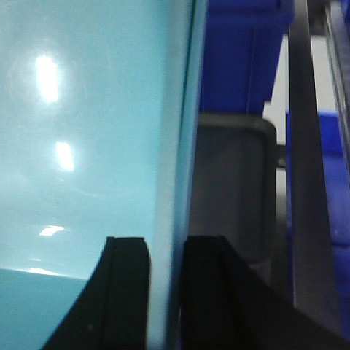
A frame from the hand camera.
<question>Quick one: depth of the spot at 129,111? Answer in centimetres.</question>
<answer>about 19.9 cm</answer>
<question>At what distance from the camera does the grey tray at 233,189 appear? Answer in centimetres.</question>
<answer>about 48.1 cm</answer>
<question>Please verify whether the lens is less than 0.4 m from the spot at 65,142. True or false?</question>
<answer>true</answer>
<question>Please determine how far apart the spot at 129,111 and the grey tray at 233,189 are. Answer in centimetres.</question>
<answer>about 30.5 cm</answer>
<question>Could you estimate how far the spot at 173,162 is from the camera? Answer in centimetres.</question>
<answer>about 11.3 cm</answer>
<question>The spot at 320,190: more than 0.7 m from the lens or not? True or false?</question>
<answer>false</answer>
